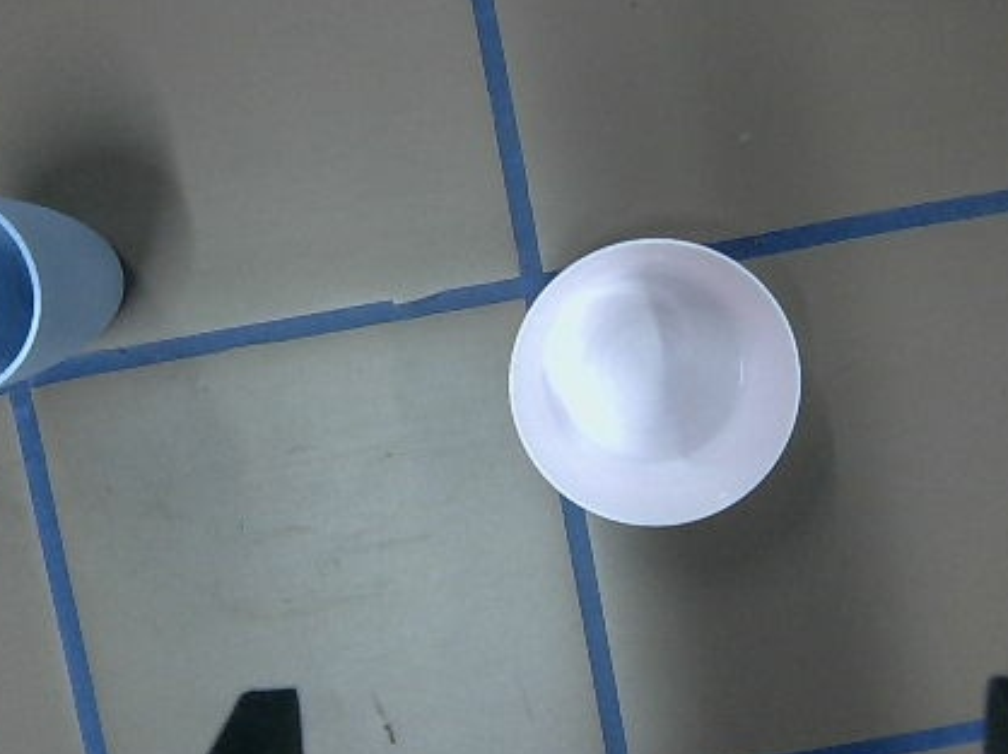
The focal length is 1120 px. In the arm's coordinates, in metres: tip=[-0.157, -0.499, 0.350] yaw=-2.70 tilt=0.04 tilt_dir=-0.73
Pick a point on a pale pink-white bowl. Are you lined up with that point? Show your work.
Pale pink-white bowl: pixel (657, 377)
Where the gripper would land: (594, 375)
Error right in the picture: about 0.028 m
Error up in the picture: about -0.001 m
Picture right, in the arm's axes = (cos(yaw), sin(yaw)) = (cos(-2.70), sin(-2.70)) = (-0.904, -0.427)
Picture up, in the arm's axes = (-sin(yaw), cos(yaw)) = (0.427, -0.904)
Move = error right * picture right + error up * picture up = 0.028 * (-0.904, -0.427) + (-0.001) * (0.427, -0.904) = (-0.026, -0.011) m
Target = tip + move = (-0.157, -0.499) + (-0.026, -0.011) = (-0.183, -0.510) m
Distance to move = sqrt((-0.026)^2 + (-0.011)^2) = 0.028 m
Lined up (within 0.02 m)? 0.028 >= 0.02, so no
